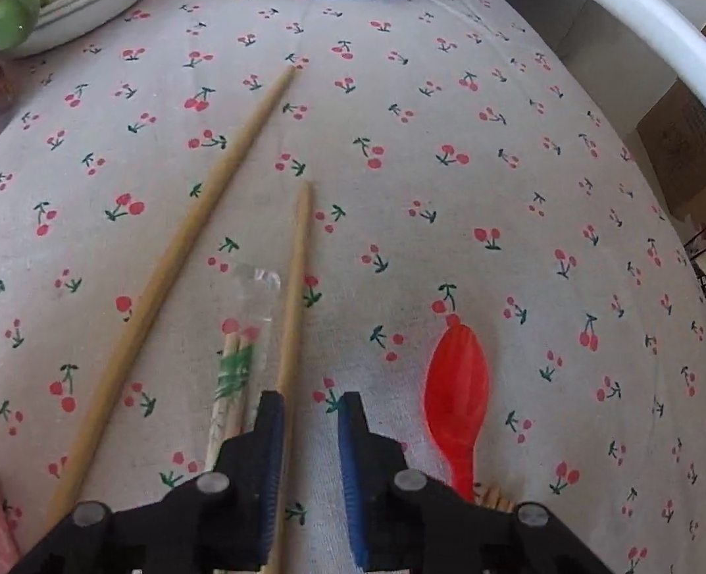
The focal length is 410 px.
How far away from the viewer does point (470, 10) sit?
24.6cm

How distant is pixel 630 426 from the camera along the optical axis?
150 millimetres

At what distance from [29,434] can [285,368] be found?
4.05 inches

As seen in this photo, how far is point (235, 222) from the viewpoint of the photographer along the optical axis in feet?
0.499

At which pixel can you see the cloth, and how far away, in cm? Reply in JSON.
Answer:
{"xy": [525, 187], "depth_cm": 18.7}

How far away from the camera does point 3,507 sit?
9.3 centimetres

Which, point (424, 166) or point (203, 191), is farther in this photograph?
point (424, 166)

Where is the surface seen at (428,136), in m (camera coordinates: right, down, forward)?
(0.038, -0.073, 0.186)

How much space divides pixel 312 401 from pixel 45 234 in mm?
132

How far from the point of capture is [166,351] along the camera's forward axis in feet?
0.426

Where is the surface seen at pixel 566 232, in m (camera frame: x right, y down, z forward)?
(0.108, -0.028, 0.182)

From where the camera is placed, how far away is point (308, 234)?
0.511 ft

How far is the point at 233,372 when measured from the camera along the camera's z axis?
13.1 cm

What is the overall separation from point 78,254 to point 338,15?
0.204 m

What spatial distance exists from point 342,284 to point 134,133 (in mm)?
119

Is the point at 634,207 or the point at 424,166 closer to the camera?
the point at 424,166

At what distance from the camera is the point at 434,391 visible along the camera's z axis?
0.442 feet

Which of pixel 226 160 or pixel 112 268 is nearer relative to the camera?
pixel 112 268
